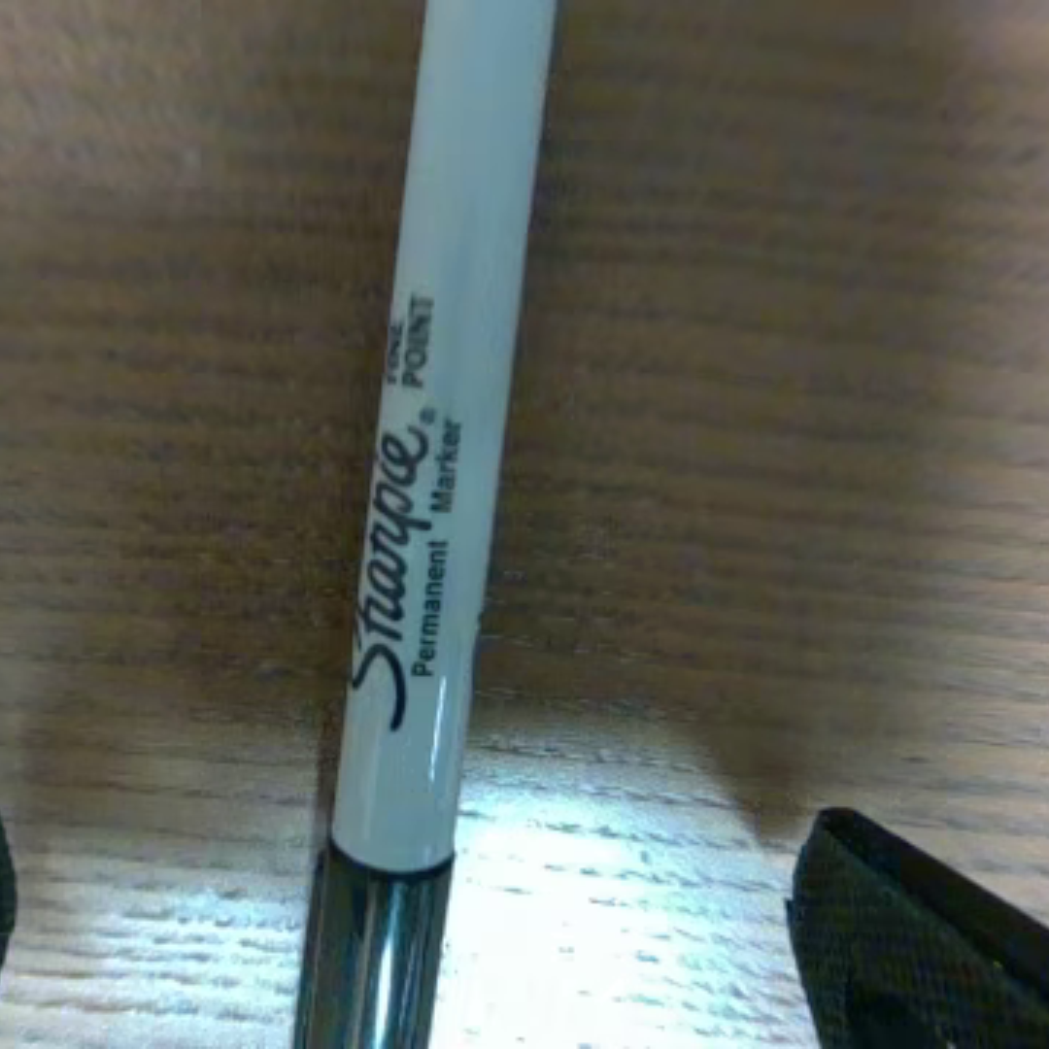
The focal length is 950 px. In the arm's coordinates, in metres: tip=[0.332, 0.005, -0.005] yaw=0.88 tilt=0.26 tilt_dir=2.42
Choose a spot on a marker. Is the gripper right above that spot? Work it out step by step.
Marker: at (383, 872)
Going straight down, the gripper lands at: (385, 861)
Offset right in the picture ≈ 0.000 m
Offset up in the picture ≈ 0.001 m
Picture right, in the arm's axes = (cos(yaw), sin(yaw)) = (cos(0.88), sin(0.88)) = (0.637, 0.771)
Picture up, in the arm's axes = (-sin(yaw), cos(yaw)) = (-0.771, 0.637)
Move = offset right × picture right + offset up × picture up = 0.000 × (0.637, 0.771) + 0.001 × (-0.771, 0.637) = (-0.001, 0.001) m
Goal = tip + move = (0.332, 0.005) + (-0.001, 0.001) = (0.331, 0.006) m
Length of the move = √((-0.001)² + 0.001²) = 0.001 m
Lined up (within 0.02 m)? 0.001 < 0.02, so yes
